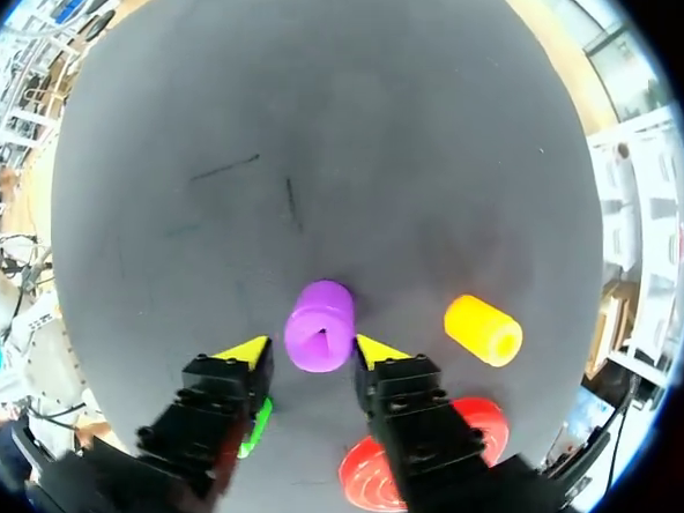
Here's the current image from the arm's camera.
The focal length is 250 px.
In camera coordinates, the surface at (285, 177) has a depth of 5.6 inches.
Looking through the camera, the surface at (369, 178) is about 5.6 inches away.
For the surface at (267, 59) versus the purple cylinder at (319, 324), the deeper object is the surface at (267, 59).
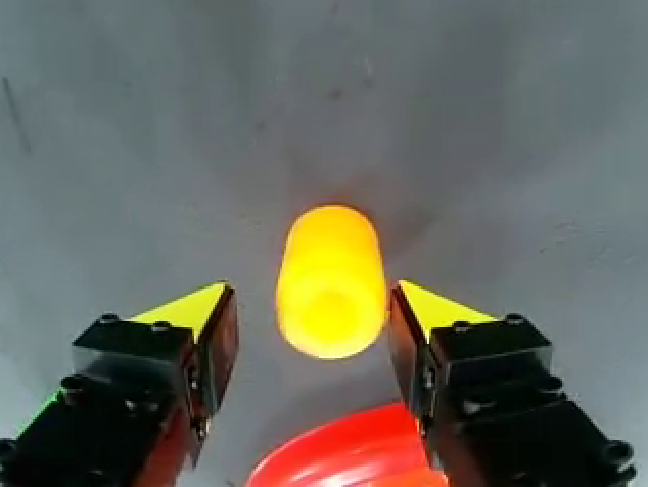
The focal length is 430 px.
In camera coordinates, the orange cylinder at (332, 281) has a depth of 4.1 inches.
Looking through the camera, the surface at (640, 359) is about 6.6 inches away.
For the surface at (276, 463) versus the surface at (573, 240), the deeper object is the surface at (276, 463).
